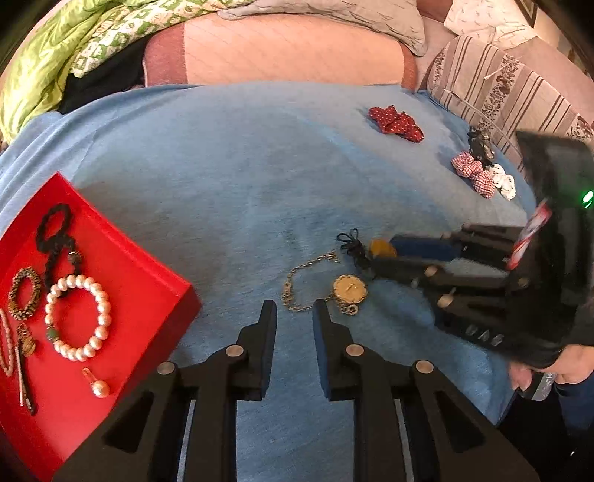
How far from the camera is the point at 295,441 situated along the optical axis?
9.9cm

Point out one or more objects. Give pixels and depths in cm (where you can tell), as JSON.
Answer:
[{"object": "green blanket", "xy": [45, 63]}, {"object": "red dotted scrunchie", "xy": [395, 123], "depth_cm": 30.0}, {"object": "red tray", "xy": [149, 297], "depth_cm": 13.3}, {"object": "pearl bracelet", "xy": [78, 319]}, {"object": "chain", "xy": [287, 289]}, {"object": "pale gold medallion", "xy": [349, 290], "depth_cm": 15.9}]

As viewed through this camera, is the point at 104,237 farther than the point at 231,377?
Yes

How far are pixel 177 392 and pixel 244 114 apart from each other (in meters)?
0.335

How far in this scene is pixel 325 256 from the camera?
0.579 ft

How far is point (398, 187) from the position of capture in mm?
243

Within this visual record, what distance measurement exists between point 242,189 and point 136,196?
0.109 metres

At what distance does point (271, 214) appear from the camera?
0.191 m

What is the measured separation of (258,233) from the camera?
0.179 metres

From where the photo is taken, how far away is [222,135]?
0.814ft

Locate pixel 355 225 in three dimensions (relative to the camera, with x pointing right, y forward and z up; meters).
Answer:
(0.054, 0.199, 0.020)

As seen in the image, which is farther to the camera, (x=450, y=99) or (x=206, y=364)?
(x=450, y=99)

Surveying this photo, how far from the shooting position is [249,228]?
18.0 centimetres

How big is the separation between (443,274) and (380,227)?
0.311 ft

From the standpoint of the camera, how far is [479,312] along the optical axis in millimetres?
80

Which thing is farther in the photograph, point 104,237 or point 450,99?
point 450,99

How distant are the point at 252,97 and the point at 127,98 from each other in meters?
0.264

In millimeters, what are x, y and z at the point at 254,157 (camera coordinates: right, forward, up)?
(-44, 230, 98)
